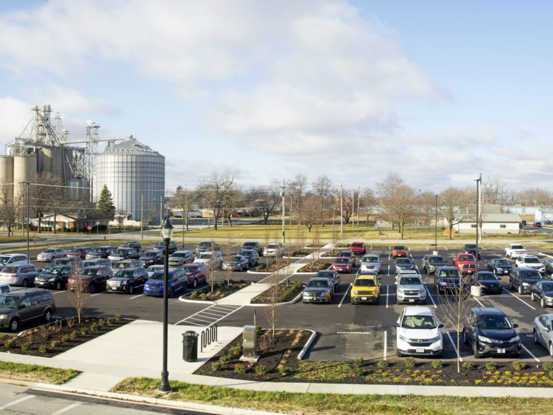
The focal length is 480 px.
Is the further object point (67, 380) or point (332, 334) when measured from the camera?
point (332, 334)

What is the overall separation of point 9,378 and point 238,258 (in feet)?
88.9

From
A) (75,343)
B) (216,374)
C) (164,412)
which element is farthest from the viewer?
(75,343)

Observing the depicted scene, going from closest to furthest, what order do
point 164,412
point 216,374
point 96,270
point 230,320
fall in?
point 164,412 < point 216,374 < point 230,320 < point 96,270

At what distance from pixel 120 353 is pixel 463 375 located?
38.0 ft

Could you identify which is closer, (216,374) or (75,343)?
(216,374)

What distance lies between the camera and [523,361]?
16.1 metres

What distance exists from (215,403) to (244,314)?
1146cm

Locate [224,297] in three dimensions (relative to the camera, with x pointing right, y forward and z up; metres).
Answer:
(-3.10, 28.28, -5.38)

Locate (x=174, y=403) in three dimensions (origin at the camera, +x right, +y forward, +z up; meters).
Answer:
(-2.73, 12.62, -5.20)

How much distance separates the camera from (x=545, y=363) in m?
15.1

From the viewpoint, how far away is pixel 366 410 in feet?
38.9

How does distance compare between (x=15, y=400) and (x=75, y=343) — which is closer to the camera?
(x=15, y=400)

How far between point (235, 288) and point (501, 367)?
1879 cm

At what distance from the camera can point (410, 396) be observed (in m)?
12.8

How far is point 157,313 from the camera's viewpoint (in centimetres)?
2410

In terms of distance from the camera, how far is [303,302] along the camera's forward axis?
27.1m

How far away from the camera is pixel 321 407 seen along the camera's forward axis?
12.1 m

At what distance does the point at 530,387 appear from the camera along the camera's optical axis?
43.8ft

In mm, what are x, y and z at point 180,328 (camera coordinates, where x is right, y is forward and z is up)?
(-4210, 20878, -5333)

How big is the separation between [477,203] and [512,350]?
98.5ft

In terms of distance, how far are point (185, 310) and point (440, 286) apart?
15.3 meters

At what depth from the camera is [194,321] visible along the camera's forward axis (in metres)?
22.5
